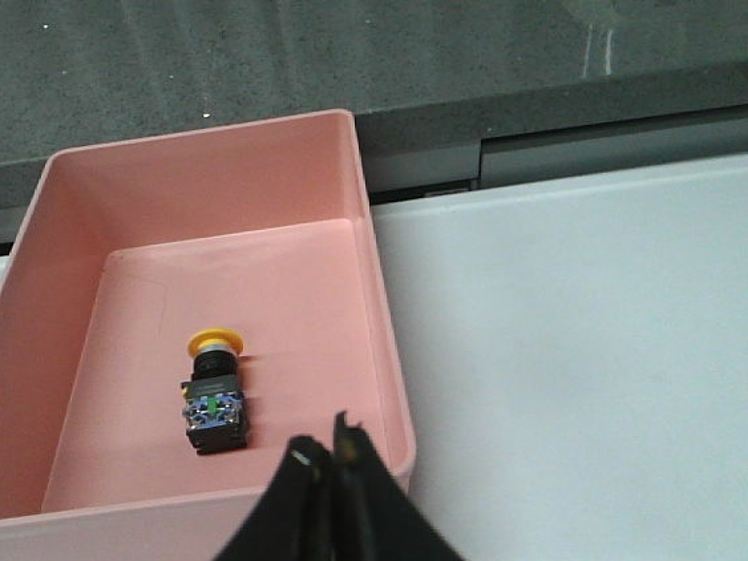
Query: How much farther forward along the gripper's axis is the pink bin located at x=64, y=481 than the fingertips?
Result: 25.4 cm
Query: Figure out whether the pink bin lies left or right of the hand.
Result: Left
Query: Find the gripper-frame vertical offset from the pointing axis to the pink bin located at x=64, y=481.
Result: Down 18.2 cm
